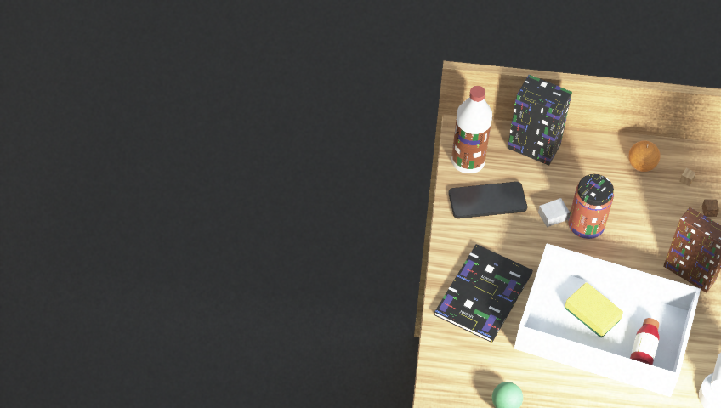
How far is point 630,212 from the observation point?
296.3 centimetres

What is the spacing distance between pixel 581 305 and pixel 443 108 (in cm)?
54.6

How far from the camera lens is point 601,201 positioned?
2820 millimetres

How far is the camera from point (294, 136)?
423.2cm

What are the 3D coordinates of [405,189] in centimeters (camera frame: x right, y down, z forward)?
(12.5, -4.2, 413.4)

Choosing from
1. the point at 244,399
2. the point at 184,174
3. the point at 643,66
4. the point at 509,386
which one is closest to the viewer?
the point at 509,386

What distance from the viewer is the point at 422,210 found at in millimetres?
4093

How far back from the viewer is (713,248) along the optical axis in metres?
2.75

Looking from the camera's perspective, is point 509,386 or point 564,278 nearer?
point 509,386

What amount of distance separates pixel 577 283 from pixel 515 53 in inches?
66.51

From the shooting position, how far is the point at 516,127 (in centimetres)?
298.4

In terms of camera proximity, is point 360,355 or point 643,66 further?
point 643,66

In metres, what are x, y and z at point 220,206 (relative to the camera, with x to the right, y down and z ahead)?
(-0.388, 0.006, 4.085)

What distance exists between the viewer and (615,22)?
4.52 metres

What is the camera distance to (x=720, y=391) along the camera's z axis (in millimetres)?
2646

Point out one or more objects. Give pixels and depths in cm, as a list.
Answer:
- box [695, 250]: 278.8 cm
- sponge [593, 309]: 278.9 cm

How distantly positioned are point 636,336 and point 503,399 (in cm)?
29.9

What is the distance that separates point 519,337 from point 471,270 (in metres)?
0.19
